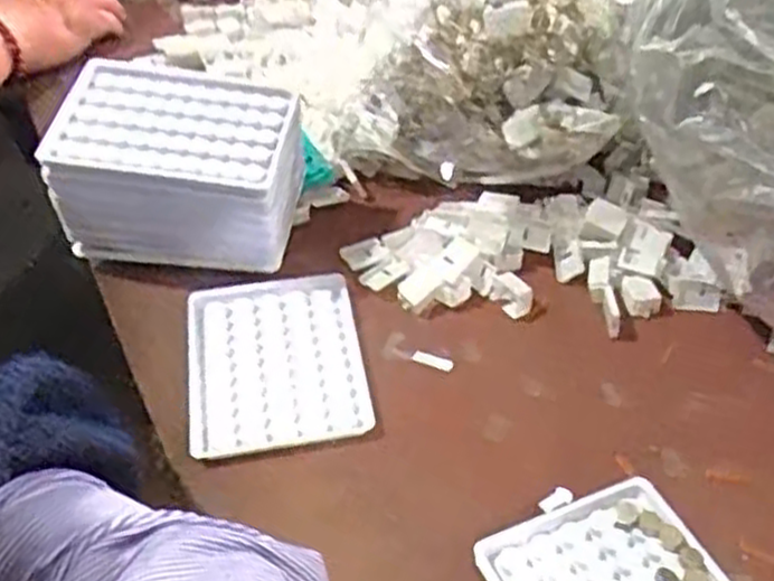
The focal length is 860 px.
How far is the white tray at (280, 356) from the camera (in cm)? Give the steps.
Opposite edges: (187, 366), (365, 366)
Physical size ≈ 10.1 cm
Size in the image = 365 − 187 = 178 px
Depth = focal length × physical size / size in the image = 860 × 10.1 / 178 = 48.8 cm
